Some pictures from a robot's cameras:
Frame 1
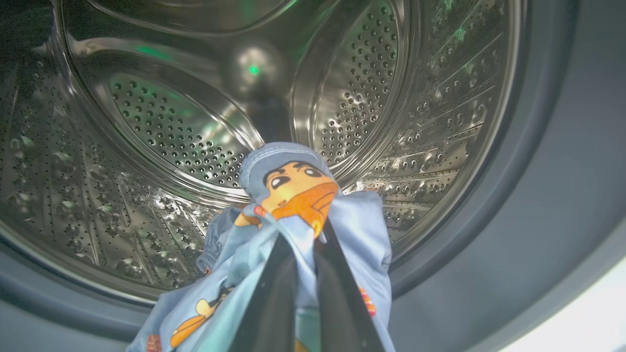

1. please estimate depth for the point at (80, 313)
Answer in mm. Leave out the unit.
141
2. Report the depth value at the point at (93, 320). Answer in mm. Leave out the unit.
144
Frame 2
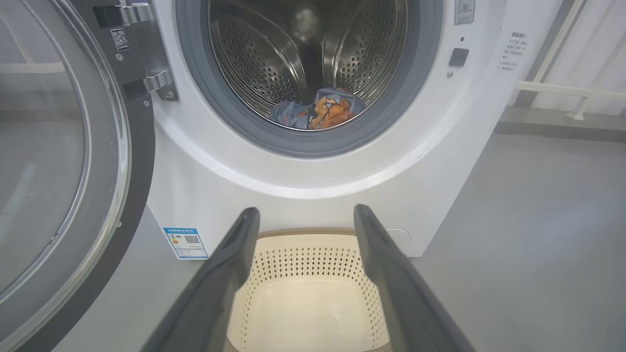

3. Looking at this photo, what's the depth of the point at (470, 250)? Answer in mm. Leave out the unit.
607
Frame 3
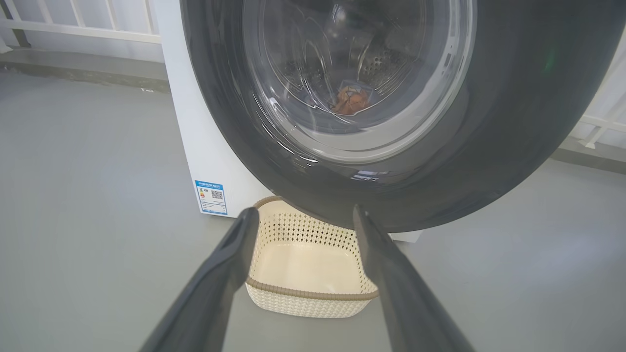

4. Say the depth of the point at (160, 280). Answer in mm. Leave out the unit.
495
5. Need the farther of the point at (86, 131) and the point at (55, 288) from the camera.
point at (86, 131)
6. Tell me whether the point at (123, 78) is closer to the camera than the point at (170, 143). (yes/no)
no
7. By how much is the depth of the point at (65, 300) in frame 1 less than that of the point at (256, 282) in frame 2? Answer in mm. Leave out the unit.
350
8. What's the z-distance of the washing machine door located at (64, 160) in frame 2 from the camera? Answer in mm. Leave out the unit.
211
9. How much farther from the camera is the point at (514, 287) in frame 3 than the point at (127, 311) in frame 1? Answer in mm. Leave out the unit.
421
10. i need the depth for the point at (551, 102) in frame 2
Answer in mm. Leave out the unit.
1295
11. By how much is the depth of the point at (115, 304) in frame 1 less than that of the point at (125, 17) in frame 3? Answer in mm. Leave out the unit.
893
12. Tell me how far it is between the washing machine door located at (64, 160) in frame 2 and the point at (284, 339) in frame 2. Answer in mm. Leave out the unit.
433
